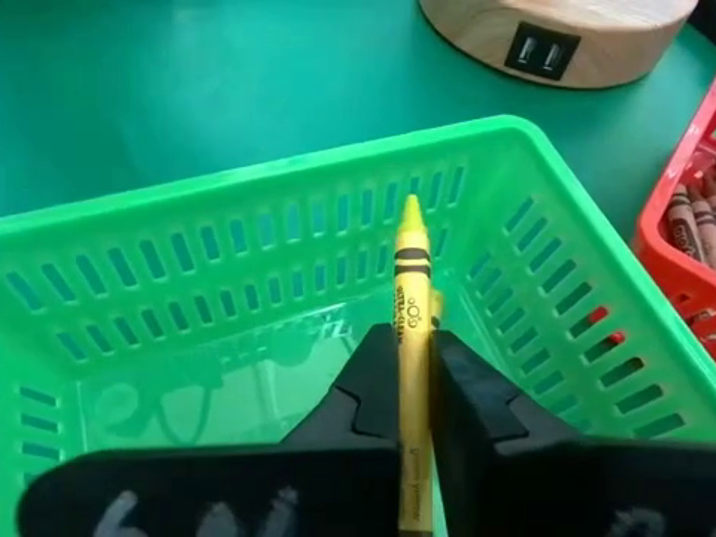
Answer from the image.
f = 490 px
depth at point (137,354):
14.4 centimeters
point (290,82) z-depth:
21.5 centimeters
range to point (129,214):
10.7 centimeters
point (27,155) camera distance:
17.9 centimeters
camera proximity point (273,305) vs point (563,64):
point (273,305)
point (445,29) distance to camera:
23.7 centimeters
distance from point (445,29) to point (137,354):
20.1 centimeters
